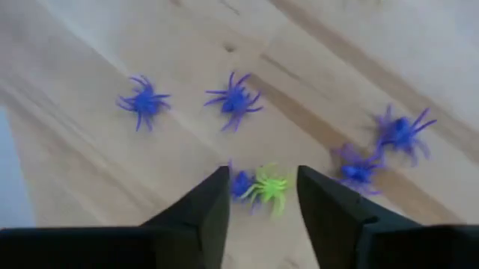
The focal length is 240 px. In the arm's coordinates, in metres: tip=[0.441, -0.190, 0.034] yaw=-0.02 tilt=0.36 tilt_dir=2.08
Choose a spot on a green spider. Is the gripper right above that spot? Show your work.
Green spider: pixel (270, 186)
Where the gripper would land: (273, 162)
Gap right in the image ≈ -0.002 m
Gap up in the image ≈ -0.015 m
Image right, in the arm's axes = (cos(yaw), sin(yaw)) = (cos(-0.02), sin(-0.02)) = (1.000, -0.020)
Image up, in the arm's axes = (-sin(yaw), cos(yaw)) = (0.020, 1.000)
Move = gap right * image right + gap up * image up = -0.002 * (1.000, -0.020) + (-0.015) * (0.020, 1.000) = (-0.002, -0.015) m
Goal = tip + move = (0.441, -0.190) + (-0.002, -0.015) = (0.439, -0.205) m
Distance to move = sqrt((-0.002)^2 + (-0.015)^2) = 0.015 m
Lined up (within 0.02 m)? 0.015 < 0.02, so yes
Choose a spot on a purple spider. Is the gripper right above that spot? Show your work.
Purple spider: pixel (145, 103)
Where the gripper would land: (273, 162)
Gap right in the image ≈ -0.079 m
Gap up in the image ≈ 0.035 m
Image right, in the arm's axes = (cos(yaw), sin(yaw)) = (cos(-0.02), sin(-0.02)) = (1.000, -0.020)
Image up, in the arm's axes = (-sin(yaw), cos(yaw)) = (0.020, 1.000)
Move = gap right * image right + gap up * image up = -0.079 * (1.000, -0.020) + 0.035 * (0.020, 1.000) = (-0.078, 0.037) m
Goal = tip + move = (0.441, -0.190) + (-0.078, 0.037) = (0.363, -0.153) m
Distance to move = sqrt((-0.078)^2 + 0.037^2) = 0.086 m
Lined up (within 0.02 m)? 0.086 >= 0.02, so no
